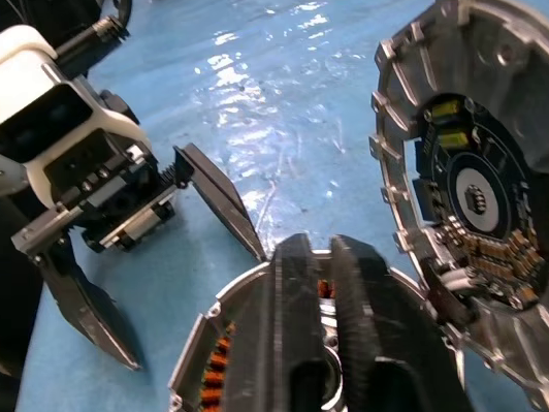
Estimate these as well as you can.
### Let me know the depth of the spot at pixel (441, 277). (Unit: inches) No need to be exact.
5 in

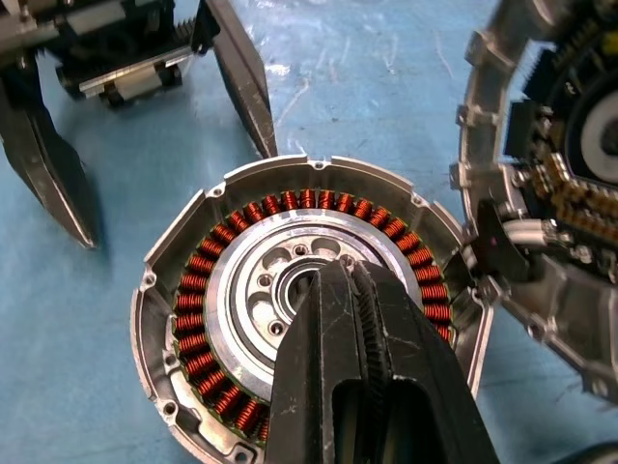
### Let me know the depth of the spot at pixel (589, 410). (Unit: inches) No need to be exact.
5 in

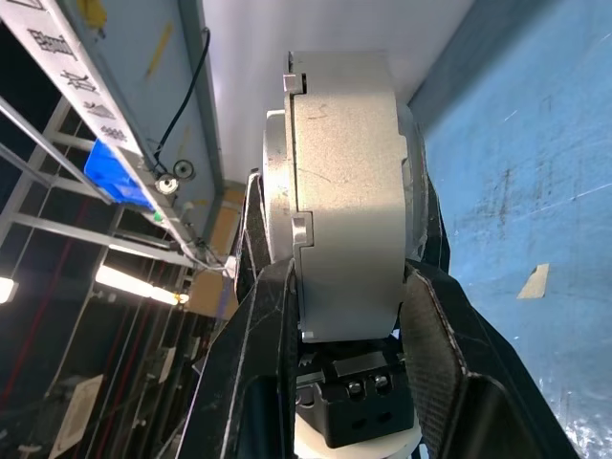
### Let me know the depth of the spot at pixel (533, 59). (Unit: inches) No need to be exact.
16 in

